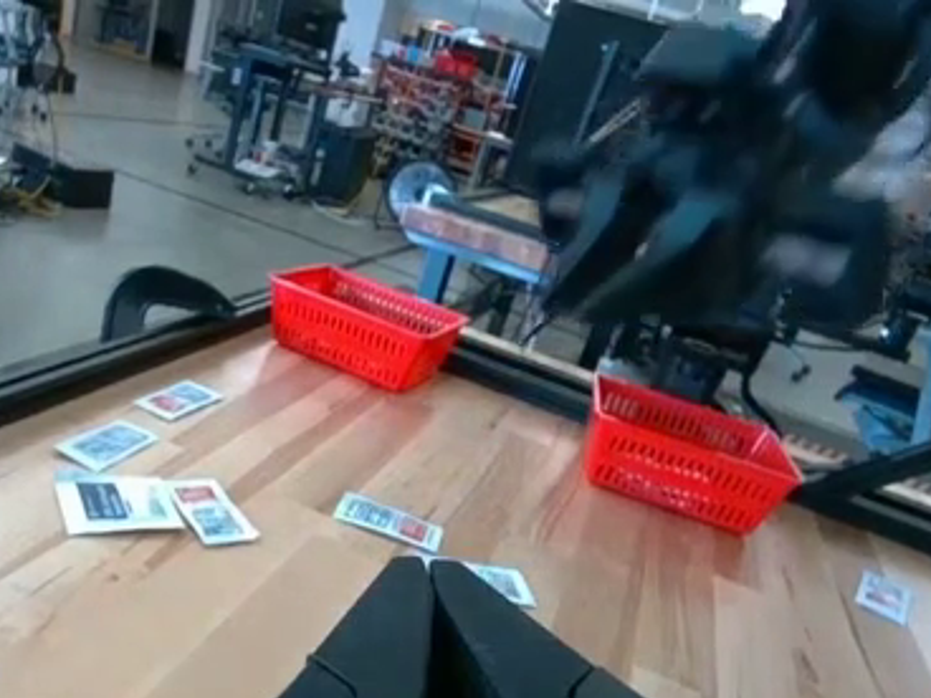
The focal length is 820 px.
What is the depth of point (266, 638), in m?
0.352
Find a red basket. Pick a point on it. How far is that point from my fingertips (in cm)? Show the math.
Where the fingertips would meet: pixel (439, 607), depth ≈ 11.0 cm
Red basket: pixel (691, 459), depth ≈ 57.3 cm
Forward = object depth - fingertip depth = 57.3 - 11.0 = 46.3 cm
Right of the fingertips ≈ 22.0 cm
Down from the fingertips ≈ -2.2 cm
Total distance = √(forward² + right² + down²) = √(46.3² + 22.0² + (-2.2)²) = 51.3 cm
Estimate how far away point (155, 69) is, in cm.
430.5
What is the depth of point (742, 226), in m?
0.352
